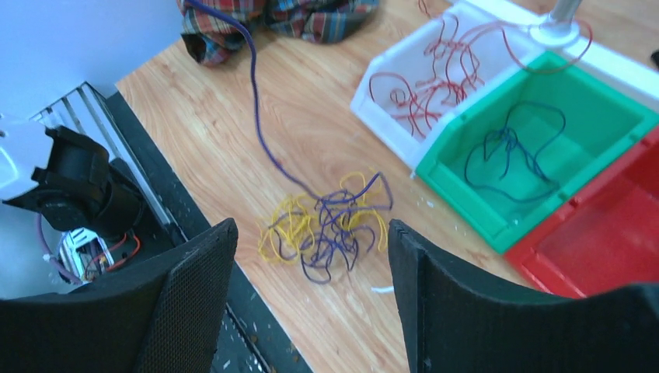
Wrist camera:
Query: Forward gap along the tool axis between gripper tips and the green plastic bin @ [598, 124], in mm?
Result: Around 185 millimetres.
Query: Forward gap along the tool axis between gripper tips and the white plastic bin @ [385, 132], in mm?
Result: Around 218 millimetres.
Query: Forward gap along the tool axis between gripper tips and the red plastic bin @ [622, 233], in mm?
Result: Around 95 millimetres.
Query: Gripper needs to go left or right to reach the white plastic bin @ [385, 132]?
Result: Right.
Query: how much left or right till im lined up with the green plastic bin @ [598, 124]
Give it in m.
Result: Right 0.284 metres.
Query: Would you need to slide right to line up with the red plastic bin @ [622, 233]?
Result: Yes.
